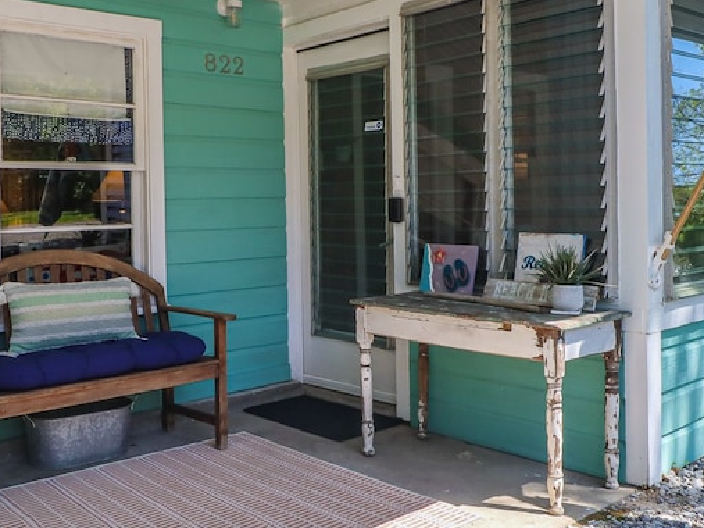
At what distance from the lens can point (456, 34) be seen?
13.0 feet

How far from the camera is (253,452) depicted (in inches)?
152

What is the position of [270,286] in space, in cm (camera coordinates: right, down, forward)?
(-51, 14, 490)

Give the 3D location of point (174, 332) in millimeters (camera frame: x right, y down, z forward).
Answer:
(-872, 333, 3861)

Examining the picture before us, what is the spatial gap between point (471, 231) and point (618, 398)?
1001 millimetres

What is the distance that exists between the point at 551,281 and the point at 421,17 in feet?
5.03

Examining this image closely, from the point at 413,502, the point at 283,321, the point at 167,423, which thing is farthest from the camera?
the point at 283,321

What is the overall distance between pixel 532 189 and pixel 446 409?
117 centimetres

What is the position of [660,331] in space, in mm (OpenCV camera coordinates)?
(1254, 273, 3505)

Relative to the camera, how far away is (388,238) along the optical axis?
14.9 ft

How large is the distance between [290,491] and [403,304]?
0.94 m

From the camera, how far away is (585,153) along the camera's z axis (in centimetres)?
357

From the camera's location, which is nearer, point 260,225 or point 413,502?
point 413,502

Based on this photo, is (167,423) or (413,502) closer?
(413,502)

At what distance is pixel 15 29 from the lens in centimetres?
375

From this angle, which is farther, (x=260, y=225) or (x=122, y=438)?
(x=260, y=225)

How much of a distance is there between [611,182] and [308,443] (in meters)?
1.85

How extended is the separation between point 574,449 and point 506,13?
6.49 feet

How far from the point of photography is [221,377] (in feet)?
12.6

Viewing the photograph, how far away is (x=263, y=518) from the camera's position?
121 inches

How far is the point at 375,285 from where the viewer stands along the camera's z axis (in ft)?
15.6

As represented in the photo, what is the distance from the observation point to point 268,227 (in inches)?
192

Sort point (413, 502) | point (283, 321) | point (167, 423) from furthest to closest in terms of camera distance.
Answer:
point (283, 321) → point (167, 423) → point (413, 502)
